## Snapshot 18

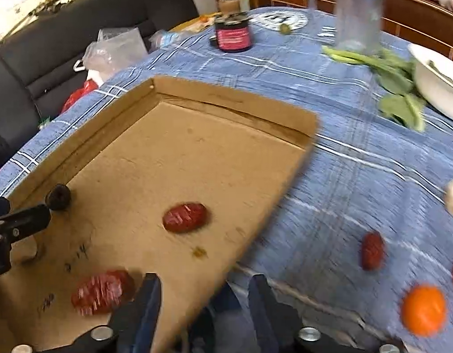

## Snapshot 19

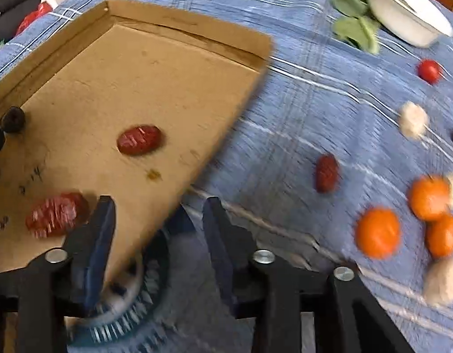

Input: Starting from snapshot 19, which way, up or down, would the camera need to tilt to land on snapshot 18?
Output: up
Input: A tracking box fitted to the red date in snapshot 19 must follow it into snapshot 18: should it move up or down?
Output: down
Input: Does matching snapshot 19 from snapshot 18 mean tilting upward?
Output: no
